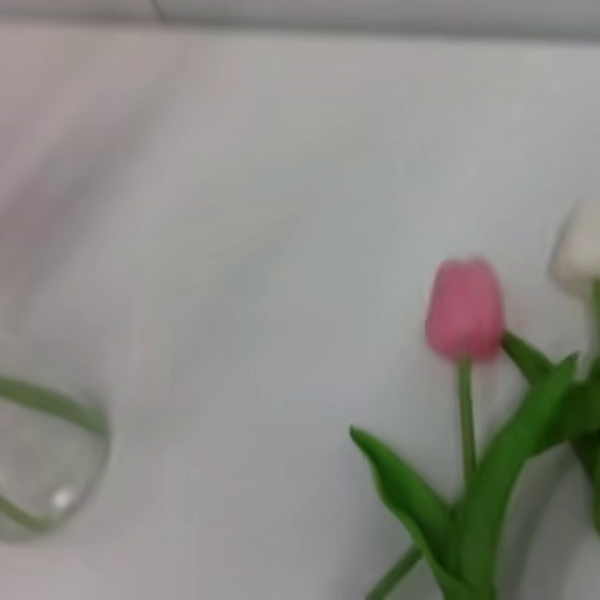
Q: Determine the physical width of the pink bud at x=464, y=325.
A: 2.9 centimeters.
